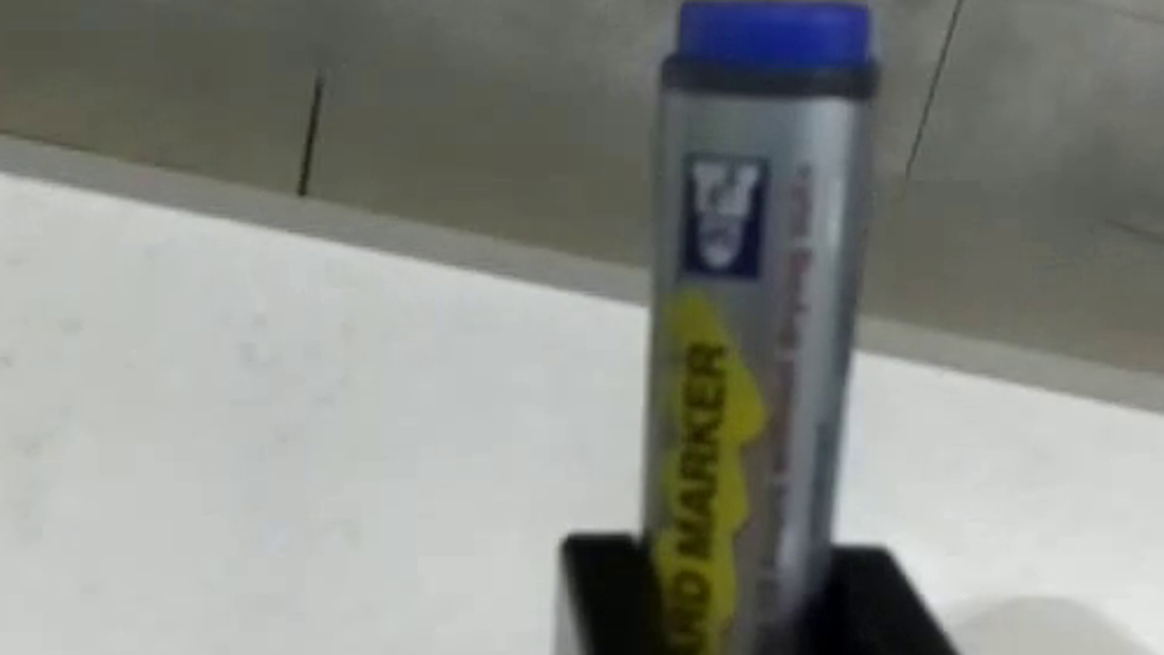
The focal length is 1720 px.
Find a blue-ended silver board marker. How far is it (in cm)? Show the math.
Pixel: (766, 78)
Edge pixels: (649, 430), (841, 438)
Apparent size = sqrt((841 - 649)^2 + (438 - 430)^2) = 192 px
Physical size ≈ 1.7 cm
Distance = focal length * physical size / apparent size = 1720 * 1.7 / 192 = 15.2 cm
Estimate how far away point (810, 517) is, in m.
0.16
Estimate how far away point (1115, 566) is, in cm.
33.1
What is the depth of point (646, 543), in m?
0.16
